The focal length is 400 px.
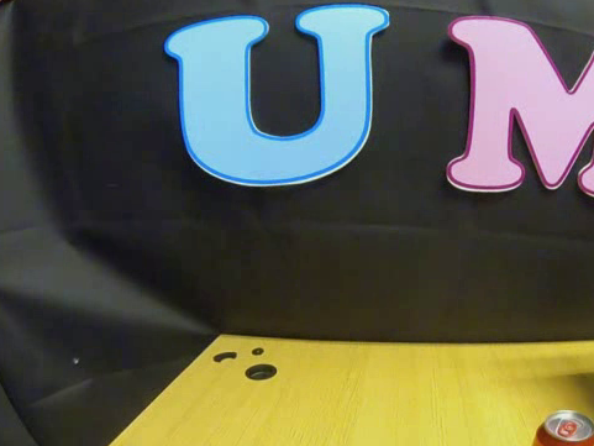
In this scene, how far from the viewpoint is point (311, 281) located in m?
0.64

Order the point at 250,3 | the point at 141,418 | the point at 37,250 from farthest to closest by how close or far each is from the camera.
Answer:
the point at 37,250
the point at 250,3
the point at 141,418

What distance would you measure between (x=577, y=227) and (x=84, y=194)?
0.83 m

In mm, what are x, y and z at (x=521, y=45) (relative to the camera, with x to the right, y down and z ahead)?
(307, -318, 463)

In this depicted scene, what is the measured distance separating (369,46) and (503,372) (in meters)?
0.61

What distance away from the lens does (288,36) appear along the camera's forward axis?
0.54 metres

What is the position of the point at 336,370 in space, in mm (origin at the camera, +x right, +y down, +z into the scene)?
(60, 267, 593)

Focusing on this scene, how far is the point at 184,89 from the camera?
0.58 meters

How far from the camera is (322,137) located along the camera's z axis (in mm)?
562

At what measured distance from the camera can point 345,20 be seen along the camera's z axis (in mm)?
517

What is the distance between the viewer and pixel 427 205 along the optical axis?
562mm

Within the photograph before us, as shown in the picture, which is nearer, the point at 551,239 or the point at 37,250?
the point at 551,239

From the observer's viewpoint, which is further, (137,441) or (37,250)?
(37,250)

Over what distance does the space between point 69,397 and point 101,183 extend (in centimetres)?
46.1

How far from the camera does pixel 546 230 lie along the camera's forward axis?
52.0cm

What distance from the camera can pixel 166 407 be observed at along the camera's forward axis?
1.652ft

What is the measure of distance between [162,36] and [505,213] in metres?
0.64

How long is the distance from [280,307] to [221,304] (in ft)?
0.36

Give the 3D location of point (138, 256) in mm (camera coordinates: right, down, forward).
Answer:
(-286, 57, 674)

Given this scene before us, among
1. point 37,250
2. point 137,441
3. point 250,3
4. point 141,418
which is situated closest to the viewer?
point 137,441

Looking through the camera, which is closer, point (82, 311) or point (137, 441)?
point (137, 441)

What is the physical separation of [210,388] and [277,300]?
8.07 inches

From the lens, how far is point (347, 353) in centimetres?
65.0
